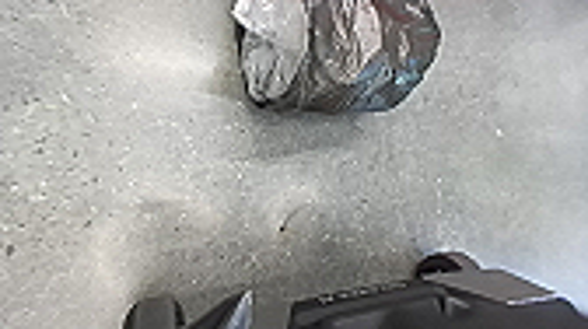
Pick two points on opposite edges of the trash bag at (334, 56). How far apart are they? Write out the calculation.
True size: about 33.5 cm
Opposite edges: (243, 56), (432, 56)
Size in the image = 432 - 243 = 189 px
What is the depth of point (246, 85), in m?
0.619
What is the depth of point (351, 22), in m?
0.463
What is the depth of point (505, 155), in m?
0.919
